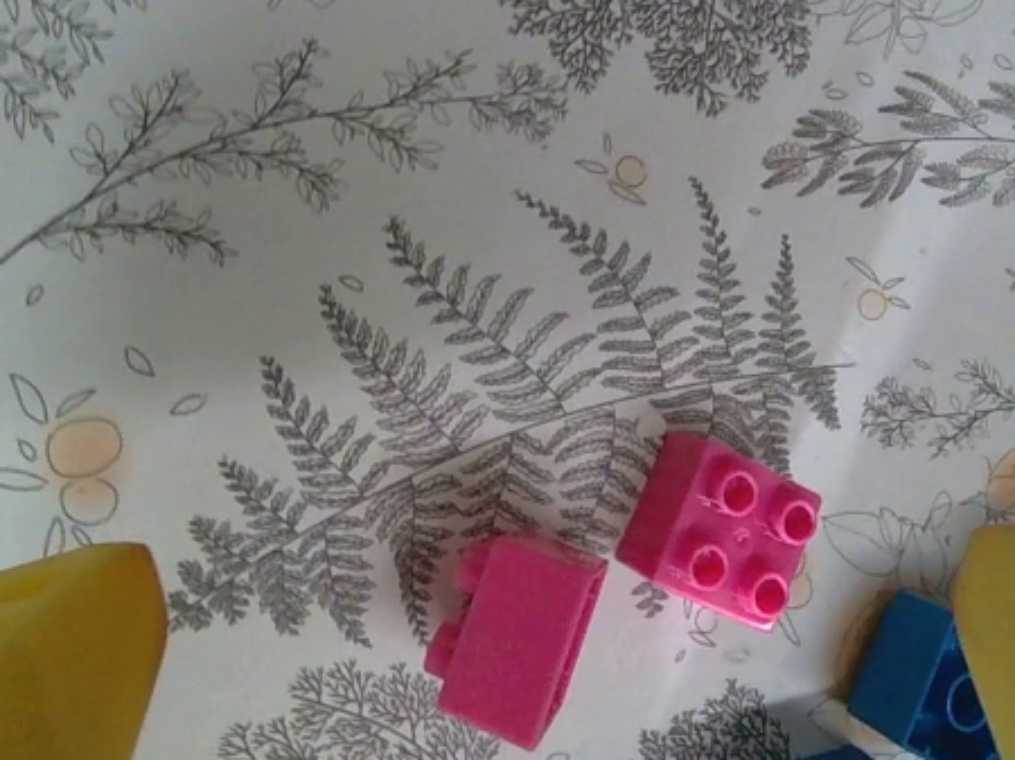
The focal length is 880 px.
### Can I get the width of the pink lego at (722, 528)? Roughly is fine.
Roughly 36 millimetres

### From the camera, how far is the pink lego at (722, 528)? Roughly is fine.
Roughly 183 millimetres

